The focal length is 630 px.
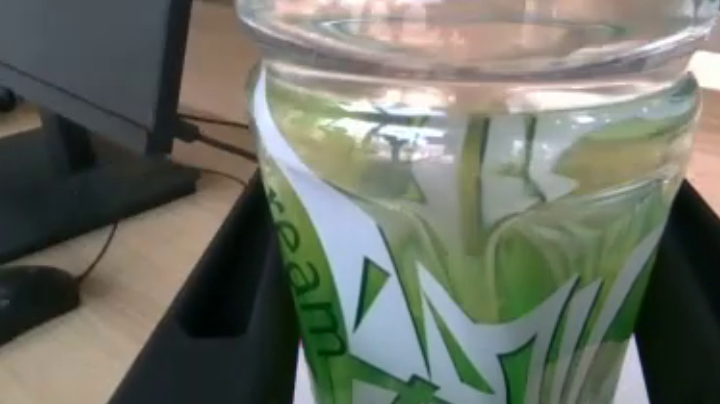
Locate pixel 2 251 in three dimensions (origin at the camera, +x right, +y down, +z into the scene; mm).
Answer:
(-218, 30, 405)

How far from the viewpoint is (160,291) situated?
380 millimetres

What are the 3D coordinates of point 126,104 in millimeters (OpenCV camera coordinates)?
(-113, -48, 314)

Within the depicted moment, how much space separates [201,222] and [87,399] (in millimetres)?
166

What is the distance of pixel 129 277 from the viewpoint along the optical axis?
392mm

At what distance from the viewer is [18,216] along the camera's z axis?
44.3 cm

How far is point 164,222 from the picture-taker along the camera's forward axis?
0.451m

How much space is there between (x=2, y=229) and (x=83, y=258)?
6.3cm

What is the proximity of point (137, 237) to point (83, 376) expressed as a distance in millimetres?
130

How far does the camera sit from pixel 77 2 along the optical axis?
34.4cm

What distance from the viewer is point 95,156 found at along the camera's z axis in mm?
524

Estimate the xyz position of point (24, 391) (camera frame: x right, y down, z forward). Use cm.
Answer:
(-15.6, 8.8, 31.0)

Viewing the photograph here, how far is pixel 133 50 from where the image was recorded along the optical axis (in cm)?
30.8

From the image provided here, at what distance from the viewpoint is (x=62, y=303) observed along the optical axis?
14.20 inches

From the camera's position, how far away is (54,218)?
1.441 feet
